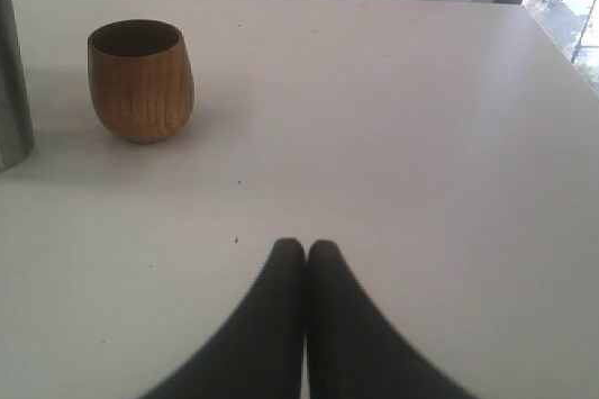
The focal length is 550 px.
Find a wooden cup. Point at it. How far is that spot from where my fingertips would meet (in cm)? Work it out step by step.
Where the fingertips would meet: pixel (306, 303), depth ~ 12.0 cm
Wooden cup: pixel (139, 67), depth ~ 41.3 cm
Forward = object depth - fingertip depth = 41.3 - 12.0 = 29.3 cm
Right of the fingertips ~ -12.0 cm
Down from the fingertips ~ -9.3 cm
Total distance = sqrt(forward**2 + right**2 + down**2) = sqrt(29.3**2 + (-12.0)**2 + (-9.3)**2) = 33.0 cm
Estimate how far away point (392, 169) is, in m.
0.445
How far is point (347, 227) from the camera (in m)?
0.386
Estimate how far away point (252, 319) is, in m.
0.084
